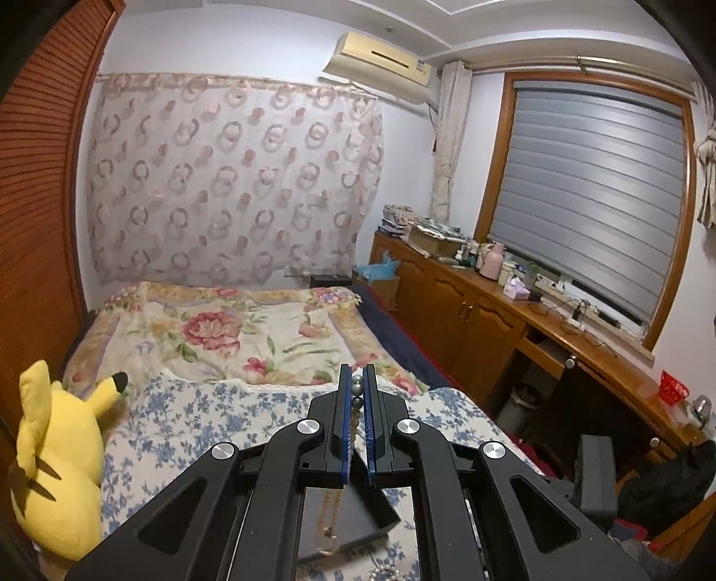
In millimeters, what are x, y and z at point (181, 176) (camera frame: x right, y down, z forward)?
(-1201, -871, 1438)

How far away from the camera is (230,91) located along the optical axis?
1.30 m

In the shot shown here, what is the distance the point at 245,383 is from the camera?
0.79 m

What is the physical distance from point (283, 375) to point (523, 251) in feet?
5.54

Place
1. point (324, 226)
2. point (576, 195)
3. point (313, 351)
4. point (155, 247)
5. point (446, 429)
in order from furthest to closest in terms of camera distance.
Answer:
point (324, 226), point (155, 247), point (576, 195), point (313, 351), point (446, 429)

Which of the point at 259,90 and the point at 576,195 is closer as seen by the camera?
the point at 576,195

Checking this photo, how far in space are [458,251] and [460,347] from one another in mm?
689

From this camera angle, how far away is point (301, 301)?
1.39m

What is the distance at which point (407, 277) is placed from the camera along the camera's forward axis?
6.548ft

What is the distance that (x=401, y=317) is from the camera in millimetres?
2073

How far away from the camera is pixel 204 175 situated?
152.5 cm

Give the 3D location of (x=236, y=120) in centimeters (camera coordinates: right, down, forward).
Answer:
(-82.9, -125.9, 143.8)

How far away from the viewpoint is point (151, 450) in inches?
10.73

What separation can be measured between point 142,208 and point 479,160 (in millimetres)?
2509

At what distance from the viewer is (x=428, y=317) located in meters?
1.81

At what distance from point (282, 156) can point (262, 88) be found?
22.37 inches

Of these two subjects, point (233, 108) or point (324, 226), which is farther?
point (324, 226)
